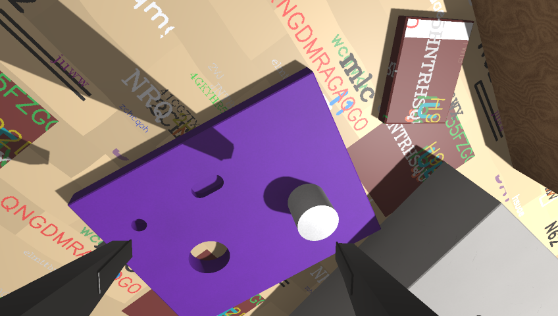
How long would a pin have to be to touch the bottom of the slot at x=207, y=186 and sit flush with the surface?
around 0.004 m
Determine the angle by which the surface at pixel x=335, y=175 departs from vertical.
around 90 degrees
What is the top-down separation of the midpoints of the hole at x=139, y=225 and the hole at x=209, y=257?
around 0.041 m
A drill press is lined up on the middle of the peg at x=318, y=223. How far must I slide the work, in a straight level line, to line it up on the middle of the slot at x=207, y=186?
around 0.052 m
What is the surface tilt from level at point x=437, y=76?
around 0 degrees
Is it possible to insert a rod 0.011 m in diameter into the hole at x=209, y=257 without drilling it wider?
yes
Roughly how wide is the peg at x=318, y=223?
around 0.020 m
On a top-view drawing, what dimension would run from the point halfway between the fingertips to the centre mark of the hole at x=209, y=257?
around 0.045 m
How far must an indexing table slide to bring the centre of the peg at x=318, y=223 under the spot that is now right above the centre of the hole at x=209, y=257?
around 0.060 m
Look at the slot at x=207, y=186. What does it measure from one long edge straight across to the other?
around 0.009 m
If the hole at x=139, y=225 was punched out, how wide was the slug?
around 0.007 m
